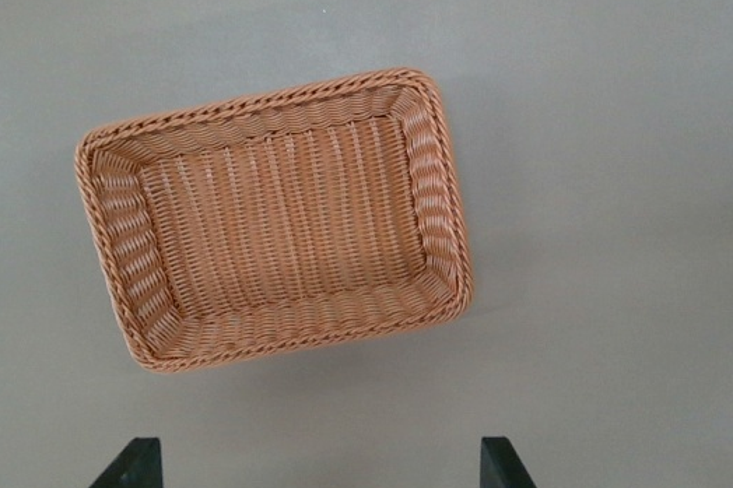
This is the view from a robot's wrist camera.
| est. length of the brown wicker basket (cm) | 33.9 |
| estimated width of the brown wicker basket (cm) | 23.9 |
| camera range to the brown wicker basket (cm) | 56.0 |
